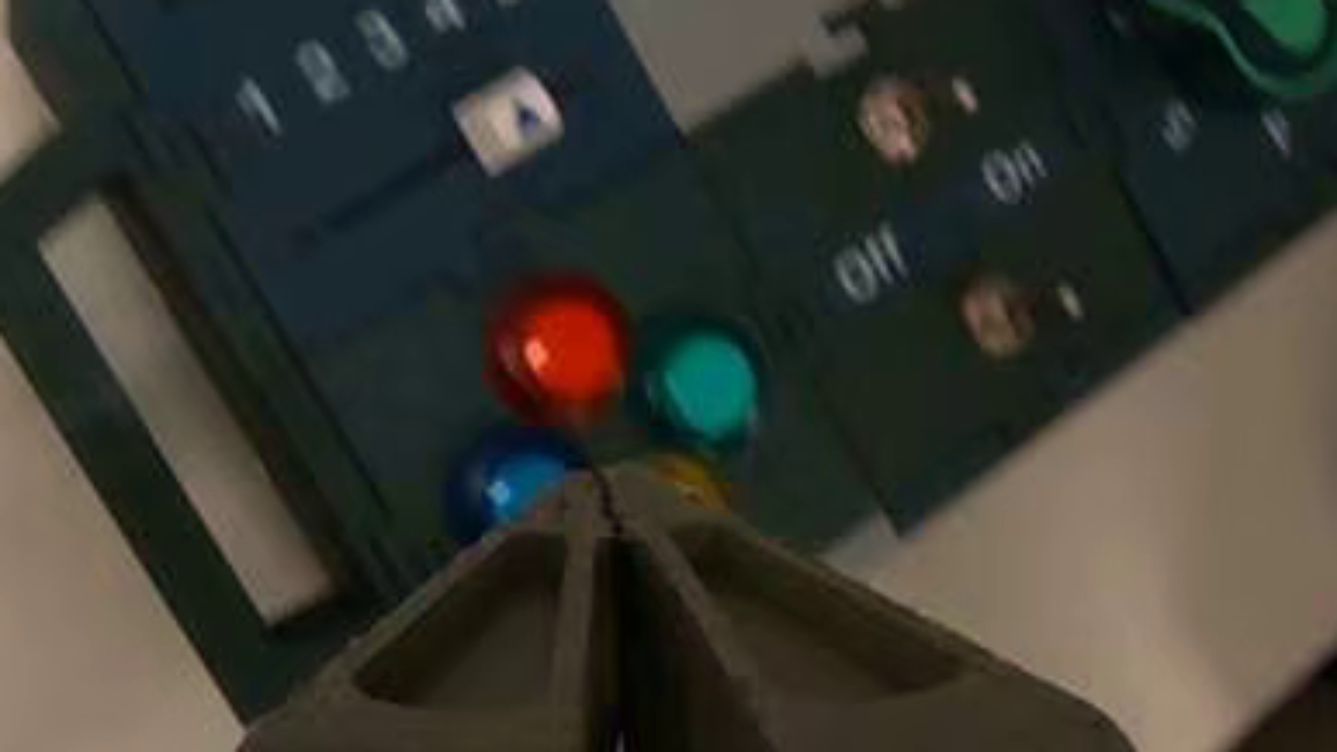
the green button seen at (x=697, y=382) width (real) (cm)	2.5
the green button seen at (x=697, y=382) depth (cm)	32.5
